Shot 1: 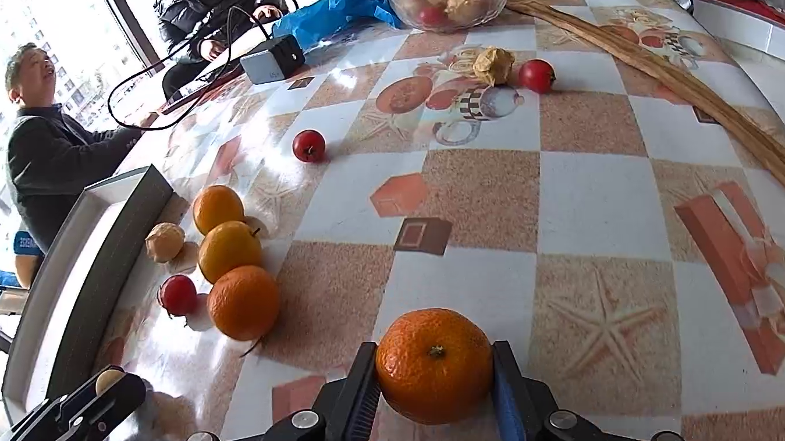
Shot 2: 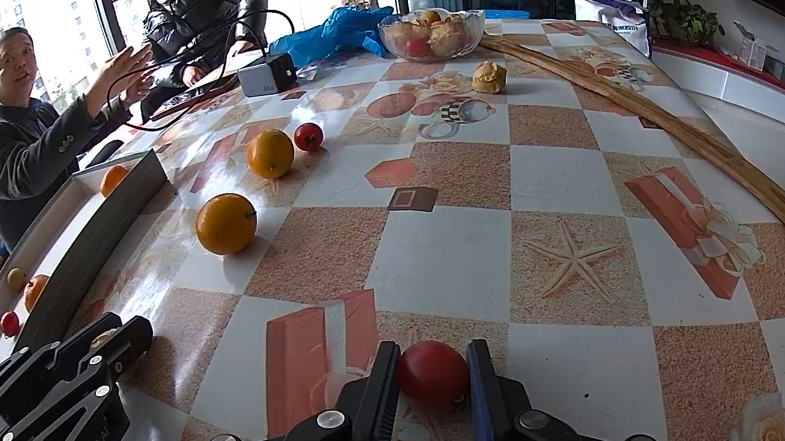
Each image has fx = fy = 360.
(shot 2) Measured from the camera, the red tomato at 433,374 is 0.103m away.
